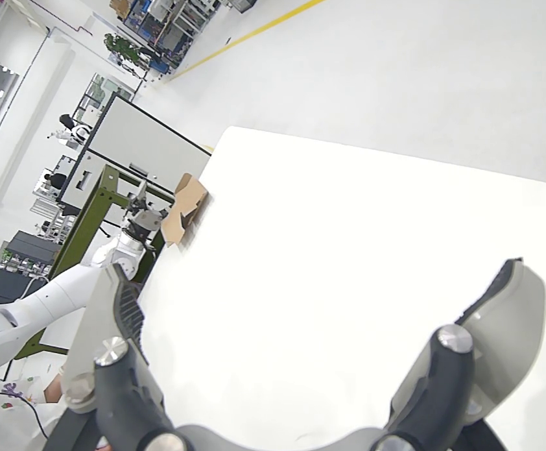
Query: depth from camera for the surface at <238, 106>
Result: Close to 253.4 centimeters.
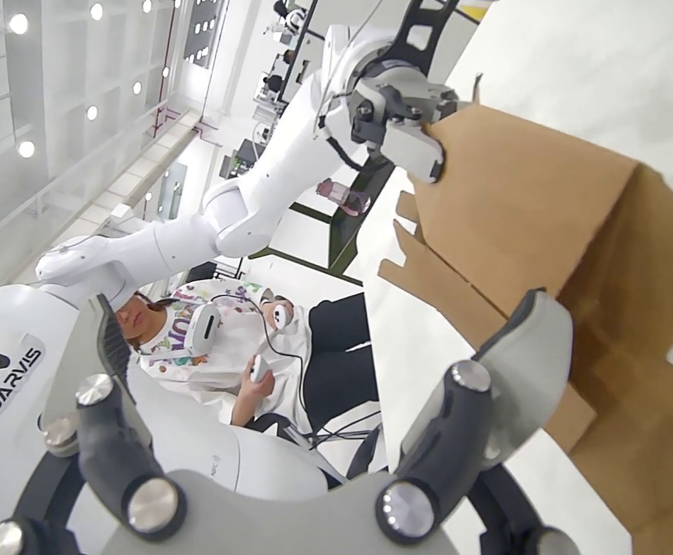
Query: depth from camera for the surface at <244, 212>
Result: Close to 48.8 centimeters.
